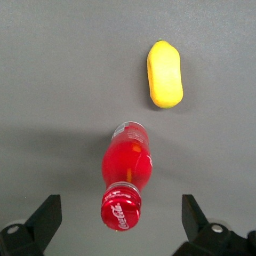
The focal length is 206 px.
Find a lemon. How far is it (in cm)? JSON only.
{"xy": [164, 74], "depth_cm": 25.2}
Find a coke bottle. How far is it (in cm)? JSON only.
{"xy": [125, 165], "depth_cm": 17.7}
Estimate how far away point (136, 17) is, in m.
0.278
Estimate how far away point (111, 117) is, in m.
0.310
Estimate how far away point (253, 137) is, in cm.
31.7
